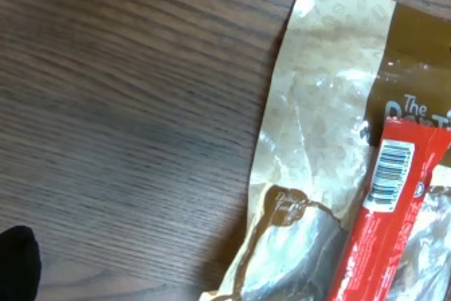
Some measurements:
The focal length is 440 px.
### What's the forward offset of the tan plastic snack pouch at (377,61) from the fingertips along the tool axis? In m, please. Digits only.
0.115

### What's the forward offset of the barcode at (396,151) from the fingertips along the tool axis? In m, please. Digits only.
0.089

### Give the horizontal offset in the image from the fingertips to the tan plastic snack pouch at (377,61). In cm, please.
right: 5.3

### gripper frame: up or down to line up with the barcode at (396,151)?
down

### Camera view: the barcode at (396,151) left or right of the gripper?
right

